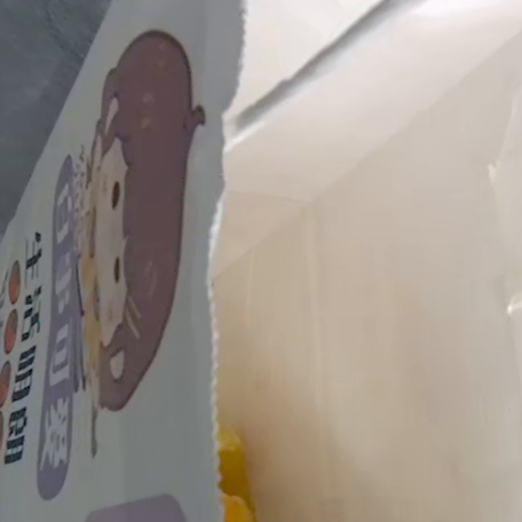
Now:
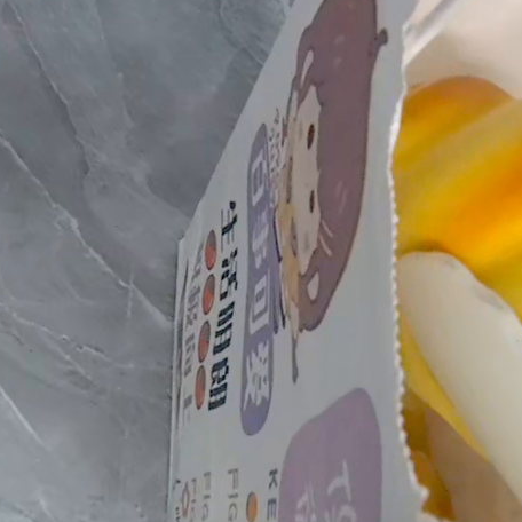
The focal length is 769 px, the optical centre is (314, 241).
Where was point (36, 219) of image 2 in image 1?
out of view
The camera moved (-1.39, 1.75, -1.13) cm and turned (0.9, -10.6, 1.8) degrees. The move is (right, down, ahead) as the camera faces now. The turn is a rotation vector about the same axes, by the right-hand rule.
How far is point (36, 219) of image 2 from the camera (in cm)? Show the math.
Match in image 1: out of view, so can't triangulate
Depth ≈ 38.1 cm
